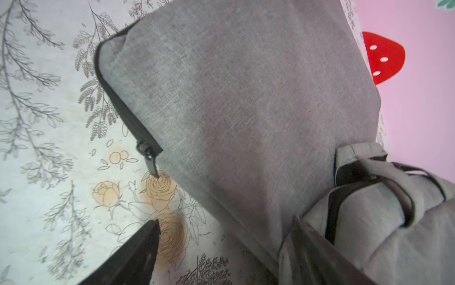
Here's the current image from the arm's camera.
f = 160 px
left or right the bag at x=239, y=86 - right
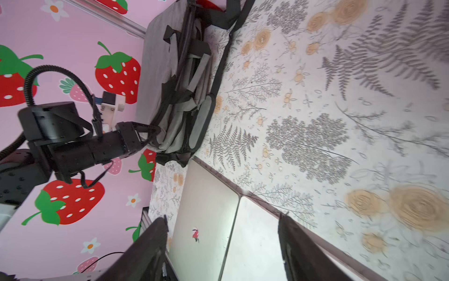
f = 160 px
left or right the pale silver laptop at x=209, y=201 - left
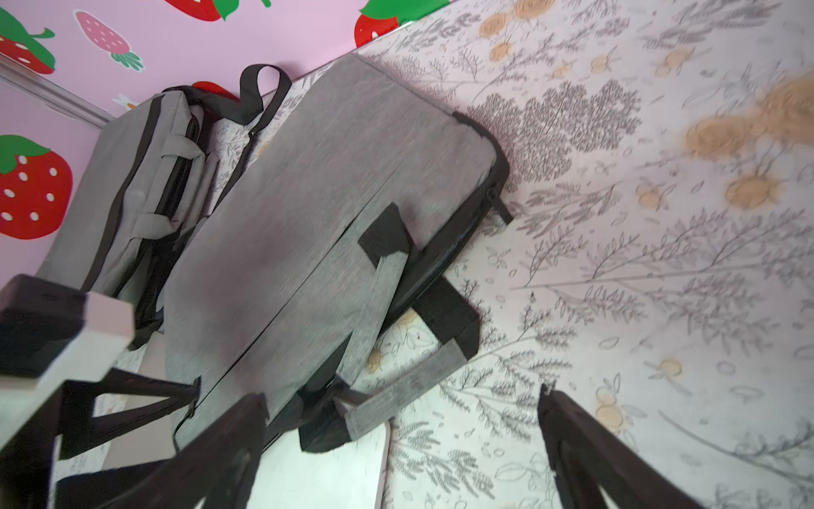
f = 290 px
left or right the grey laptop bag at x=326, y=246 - left
